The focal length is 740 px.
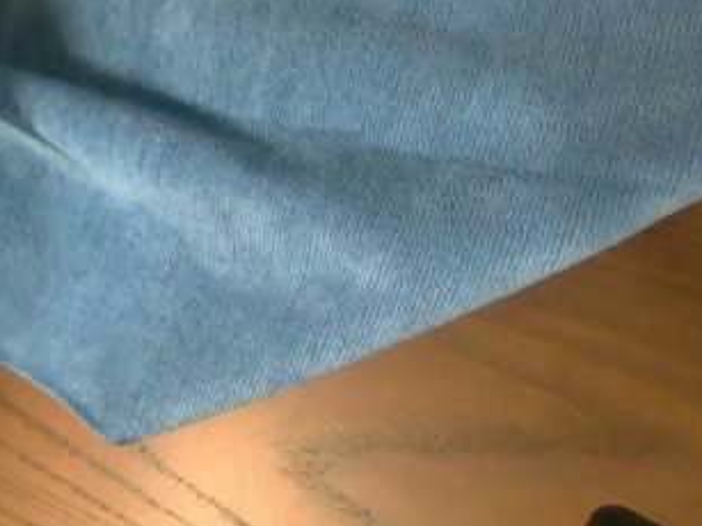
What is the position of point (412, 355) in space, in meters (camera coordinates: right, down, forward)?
(0.019, 0.030, 0.246)

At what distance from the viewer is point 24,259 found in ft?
0.94

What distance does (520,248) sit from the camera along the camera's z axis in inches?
8.77

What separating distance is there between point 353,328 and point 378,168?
5.1 cm

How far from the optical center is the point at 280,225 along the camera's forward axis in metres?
0.24

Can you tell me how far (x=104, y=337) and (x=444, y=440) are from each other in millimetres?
132

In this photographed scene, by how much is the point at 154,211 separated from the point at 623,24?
160mm

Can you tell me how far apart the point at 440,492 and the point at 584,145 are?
11.4 centimetres

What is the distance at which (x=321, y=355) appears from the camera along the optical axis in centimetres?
23.8

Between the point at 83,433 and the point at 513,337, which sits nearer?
the point at 513,337

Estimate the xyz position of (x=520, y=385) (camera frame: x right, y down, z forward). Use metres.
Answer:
(0.050, 0.038, 0.238)

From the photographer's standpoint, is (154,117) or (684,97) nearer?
(684,97)

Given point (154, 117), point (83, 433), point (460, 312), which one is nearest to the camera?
point (460, 312)

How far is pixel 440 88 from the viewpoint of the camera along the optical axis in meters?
0.24

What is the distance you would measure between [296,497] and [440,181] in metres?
0.12

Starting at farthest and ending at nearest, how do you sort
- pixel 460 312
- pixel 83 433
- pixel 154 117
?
pixel 83 433 > pixel 154 117 > pixel 460 312

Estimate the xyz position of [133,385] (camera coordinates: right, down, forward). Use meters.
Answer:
(-0.078, 0.044, 0.256)

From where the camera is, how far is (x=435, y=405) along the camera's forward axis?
24.4 cm

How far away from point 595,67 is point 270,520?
0.582 ft

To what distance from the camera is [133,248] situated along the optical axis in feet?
0.91

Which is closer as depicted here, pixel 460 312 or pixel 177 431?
pixel 460 312

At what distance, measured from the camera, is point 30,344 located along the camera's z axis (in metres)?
0.28

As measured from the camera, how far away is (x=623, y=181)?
0.23m
